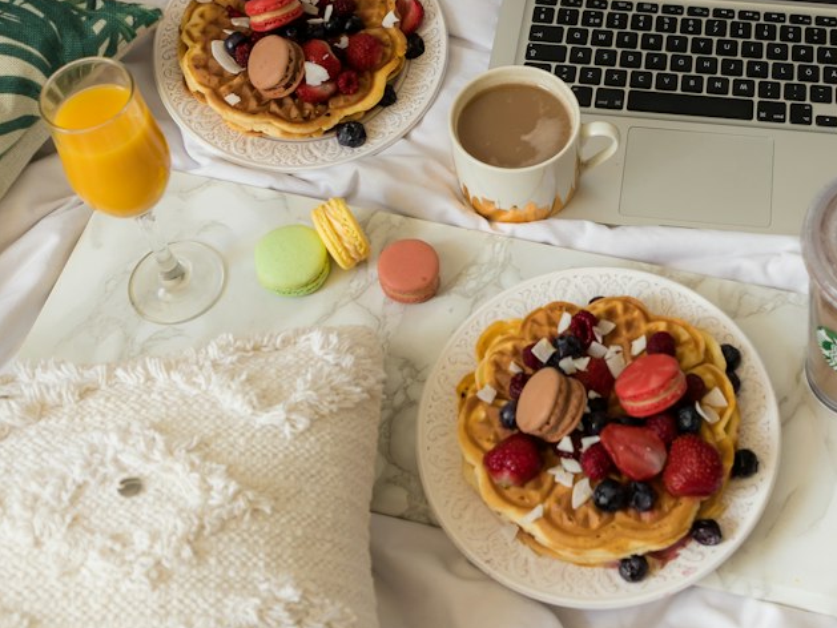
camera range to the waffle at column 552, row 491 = 1115 millimetres
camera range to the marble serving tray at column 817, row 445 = 1181 millimetres
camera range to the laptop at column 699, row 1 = 1406 millimetres
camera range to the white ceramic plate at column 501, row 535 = 1126 millimetres
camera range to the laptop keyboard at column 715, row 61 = 1367 millimetres
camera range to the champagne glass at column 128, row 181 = 1165 millimetres
